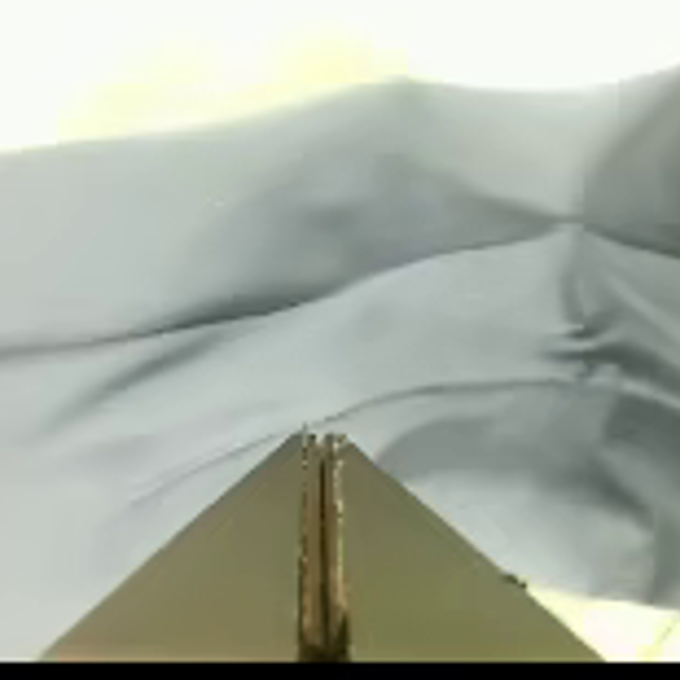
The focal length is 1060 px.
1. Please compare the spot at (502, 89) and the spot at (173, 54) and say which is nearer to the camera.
the spot at (173, 54)
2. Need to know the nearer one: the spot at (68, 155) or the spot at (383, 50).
the spot at (68, 155)
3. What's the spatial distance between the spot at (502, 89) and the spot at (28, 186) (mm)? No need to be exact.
145 millimetres
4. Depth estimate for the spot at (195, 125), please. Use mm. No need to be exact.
263 millimetres
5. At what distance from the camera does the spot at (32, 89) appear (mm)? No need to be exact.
238 millimetres
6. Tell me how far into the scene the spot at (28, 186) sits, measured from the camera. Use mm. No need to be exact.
245 millimetres
